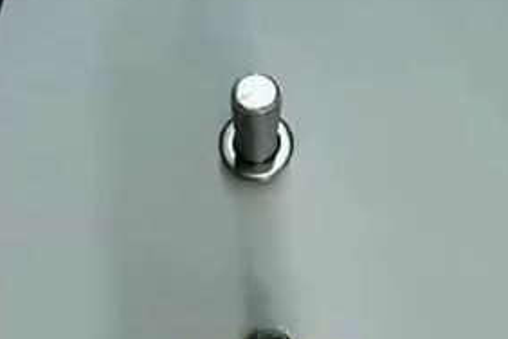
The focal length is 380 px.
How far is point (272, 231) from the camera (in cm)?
19.3
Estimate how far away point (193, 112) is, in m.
0.213
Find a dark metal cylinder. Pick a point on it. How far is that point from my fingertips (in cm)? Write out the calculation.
Where the fingertips would meet: at (284, 337), depth ≈ 12.8 cm
Dark metal cylinder: at (254, 91), depth ≈ 13.5 cm
Ahead = object depth − fingertip depth = 13.5 − 12.8 = 0.7 cm
Right of the fingertips ≈ -1.0 cm
Down from the fingertips ≈ -8.9 cm
Distance = √(ahead² + right² + down²) = √(0.7² + (-1.0)² + (-8.9)²) = 9.0 cm
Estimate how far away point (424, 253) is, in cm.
18.9
